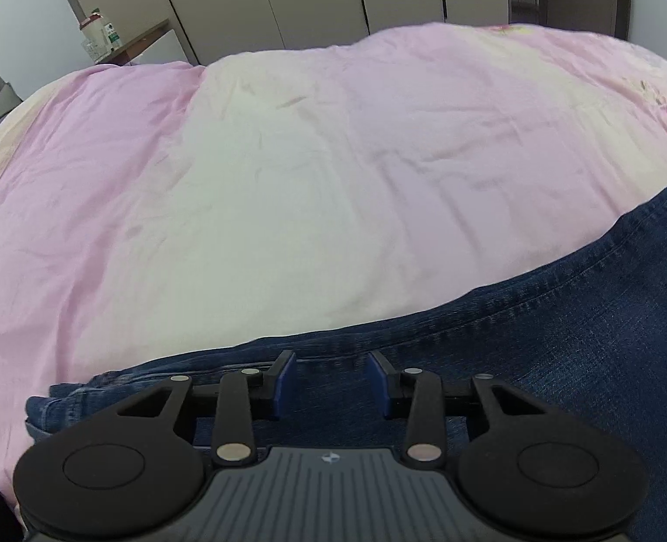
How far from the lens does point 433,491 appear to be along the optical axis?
48 millimetres

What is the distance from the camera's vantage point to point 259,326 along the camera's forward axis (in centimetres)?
20.0

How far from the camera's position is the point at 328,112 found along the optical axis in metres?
0.32

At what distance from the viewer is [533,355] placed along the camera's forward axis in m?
0.15

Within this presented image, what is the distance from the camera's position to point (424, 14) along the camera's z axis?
1154mm

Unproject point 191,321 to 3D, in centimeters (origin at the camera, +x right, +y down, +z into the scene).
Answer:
(-9.7, 3.4, 20.7)

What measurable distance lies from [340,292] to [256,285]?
0.189ft

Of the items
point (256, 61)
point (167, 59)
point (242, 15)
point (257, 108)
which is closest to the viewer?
point (257, 108)

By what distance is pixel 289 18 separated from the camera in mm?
1129

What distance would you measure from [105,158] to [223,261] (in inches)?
10.29

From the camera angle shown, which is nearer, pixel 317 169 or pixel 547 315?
pixel 547 315

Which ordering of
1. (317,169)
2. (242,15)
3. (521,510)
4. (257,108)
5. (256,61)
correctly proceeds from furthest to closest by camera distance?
(242,15)
(256,61)
(257,108)
(317,169)
(521,510)

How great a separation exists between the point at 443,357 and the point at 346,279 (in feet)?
0.26

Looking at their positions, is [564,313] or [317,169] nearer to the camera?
[564,313]

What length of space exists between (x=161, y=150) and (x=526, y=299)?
1.337 feet

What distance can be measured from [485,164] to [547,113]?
13.6 centimetres

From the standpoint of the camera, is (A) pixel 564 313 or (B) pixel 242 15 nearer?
(A) pixel 564 313

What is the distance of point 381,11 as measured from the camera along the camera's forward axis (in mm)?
1143

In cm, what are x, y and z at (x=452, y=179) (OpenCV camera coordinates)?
(9.5, -7.3, 24.2)

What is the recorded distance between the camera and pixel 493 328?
0.537 feet

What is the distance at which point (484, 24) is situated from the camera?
1.19 m

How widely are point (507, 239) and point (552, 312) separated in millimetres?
64

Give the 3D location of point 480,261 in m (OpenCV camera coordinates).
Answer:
(0.097, -0.007, 0.200)
